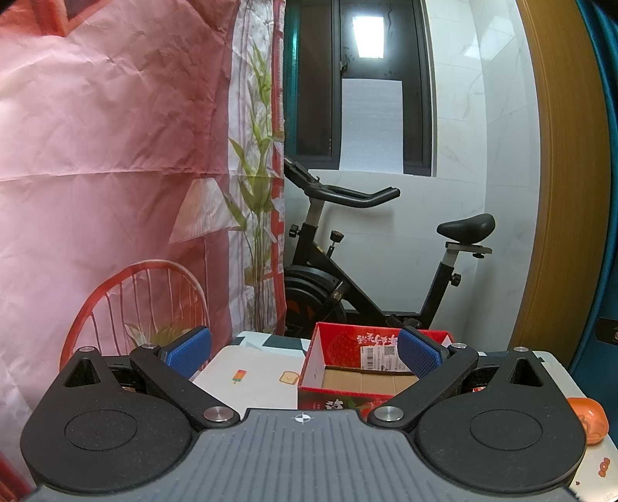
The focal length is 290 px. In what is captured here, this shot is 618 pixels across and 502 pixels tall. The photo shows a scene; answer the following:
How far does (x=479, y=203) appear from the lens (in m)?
1.182

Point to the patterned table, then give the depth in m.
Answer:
(255, 371), 0.631 m

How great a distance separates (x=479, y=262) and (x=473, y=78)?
919 mm

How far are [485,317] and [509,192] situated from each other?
1.799 feet

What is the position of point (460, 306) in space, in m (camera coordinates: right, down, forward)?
(0.810, 0.243, 1.323)

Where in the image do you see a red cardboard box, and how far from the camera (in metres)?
(348, 344), 0.612 metres

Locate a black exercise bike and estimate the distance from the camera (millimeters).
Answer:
[348,287], 1160 millimeters

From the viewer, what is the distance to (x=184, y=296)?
52.7cm

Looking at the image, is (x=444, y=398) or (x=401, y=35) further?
(x=401, y=35)

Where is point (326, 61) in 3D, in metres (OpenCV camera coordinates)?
(0.127, -1.109, 1.341)

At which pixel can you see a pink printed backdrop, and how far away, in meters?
[116,155], 0.316 meters

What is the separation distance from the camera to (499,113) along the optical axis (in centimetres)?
90.8

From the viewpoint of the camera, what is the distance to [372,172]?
128.9cm

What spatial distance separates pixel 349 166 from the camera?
1428 millimetres

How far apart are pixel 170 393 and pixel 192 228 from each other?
1.672 ft

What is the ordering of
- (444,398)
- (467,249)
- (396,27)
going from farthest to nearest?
(396,27) → (467,249) → (444,398)

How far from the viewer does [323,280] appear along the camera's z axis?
3.794ft

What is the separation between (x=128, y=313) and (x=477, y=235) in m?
1.054

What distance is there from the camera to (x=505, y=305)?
0.893m

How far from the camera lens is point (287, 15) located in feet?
4.374

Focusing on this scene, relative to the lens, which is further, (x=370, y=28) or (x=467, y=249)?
(x=370, y=28)
